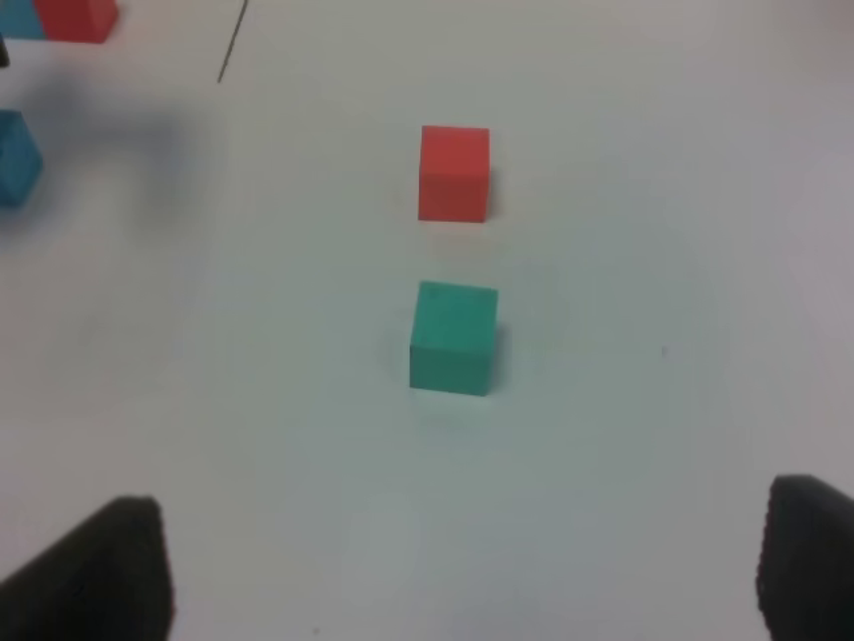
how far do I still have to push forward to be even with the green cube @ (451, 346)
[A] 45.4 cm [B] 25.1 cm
B
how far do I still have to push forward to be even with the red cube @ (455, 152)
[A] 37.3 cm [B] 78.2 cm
A
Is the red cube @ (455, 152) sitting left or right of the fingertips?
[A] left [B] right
B
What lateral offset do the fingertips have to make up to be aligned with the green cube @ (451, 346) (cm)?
Right by 1.5 cm.
